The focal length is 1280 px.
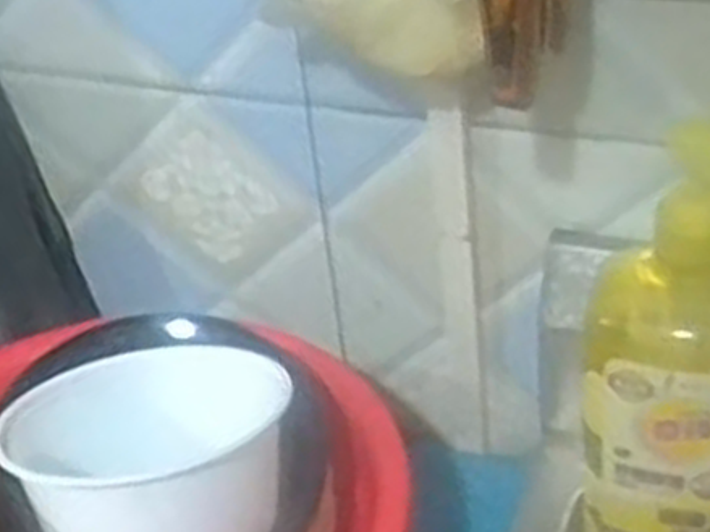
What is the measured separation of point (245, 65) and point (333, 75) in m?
0.06

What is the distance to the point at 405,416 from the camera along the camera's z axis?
86.2cm

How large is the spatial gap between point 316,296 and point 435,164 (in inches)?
5.95

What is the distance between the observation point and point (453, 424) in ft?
2.76

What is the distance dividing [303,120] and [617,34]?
0.627ft

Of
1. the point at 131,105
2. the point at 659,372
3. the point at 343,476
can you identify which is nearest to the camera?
the point at 659,372

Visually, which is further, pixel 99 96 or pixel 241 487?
pixel 99 96

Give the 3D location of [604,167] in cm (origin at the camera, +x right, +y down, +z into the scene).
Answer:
(13.4, -5.3, 68.0)

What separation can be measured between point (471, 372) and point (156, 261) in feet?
0.72

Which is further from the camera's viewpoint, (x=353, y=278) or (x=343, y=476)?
(x=353, y=278)

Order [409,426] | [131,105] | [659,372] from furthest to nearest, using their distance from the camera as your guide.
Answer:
[409,426]
[131,105]
[659,372]

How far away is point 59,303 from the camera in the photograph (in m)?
0.83

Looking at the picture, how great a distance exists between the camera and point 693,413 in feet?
1.92

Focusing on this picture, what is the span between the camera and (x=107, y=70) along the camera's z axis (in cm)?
76.0

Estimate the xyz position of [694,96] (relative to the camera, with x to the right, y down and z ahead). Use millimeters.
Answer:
(171, -86, 631)

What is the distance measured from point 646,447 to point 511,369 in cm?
18.3

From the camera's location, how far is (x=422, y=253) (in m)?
0.76

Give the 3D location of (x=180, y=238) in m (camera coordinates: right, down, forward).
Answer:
(-0.110, -0.017, 0.826)

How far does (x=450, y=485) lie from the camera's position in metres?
0.83

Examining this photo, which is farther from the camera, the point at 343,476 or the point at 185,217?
the point at 185,217

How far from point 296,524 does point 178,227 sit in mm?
246

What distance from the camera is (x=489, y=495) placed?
2.657 feet

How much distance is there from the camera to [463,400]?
2.690 feet
